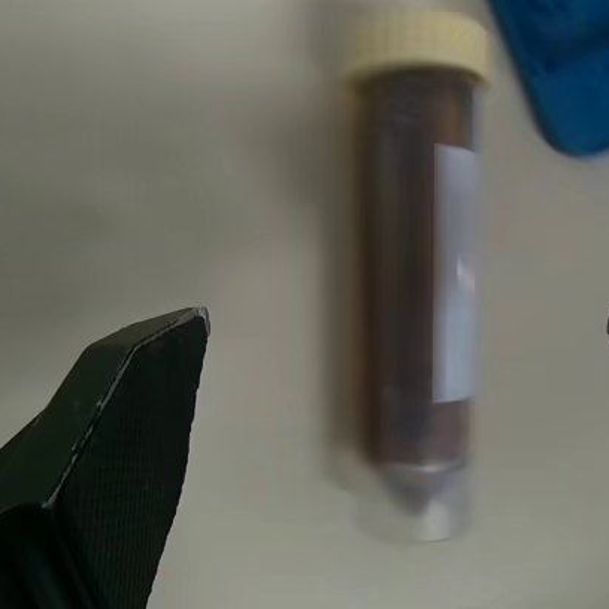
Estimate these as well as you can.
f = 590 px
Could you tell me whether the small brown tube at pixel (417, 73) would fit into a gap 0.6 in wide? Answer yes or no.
No

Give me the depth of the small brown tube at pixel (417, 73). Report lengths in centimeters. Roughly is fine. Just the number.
14

